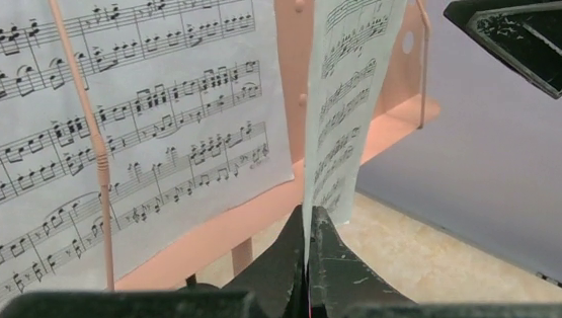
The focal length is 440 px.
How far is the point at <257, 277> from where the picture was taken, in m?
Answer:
0.087 metres
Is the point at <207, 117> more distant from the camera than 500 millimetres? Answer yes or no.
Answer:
no
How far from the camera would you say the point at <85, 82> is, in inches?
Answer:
7.9 inches
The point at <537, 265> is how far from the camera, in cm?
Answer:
85.1 centimetres
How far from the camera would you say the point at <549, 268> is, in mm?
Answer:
851 millimetres
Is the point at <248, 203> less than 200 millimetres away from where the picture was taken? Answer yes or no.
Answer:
no
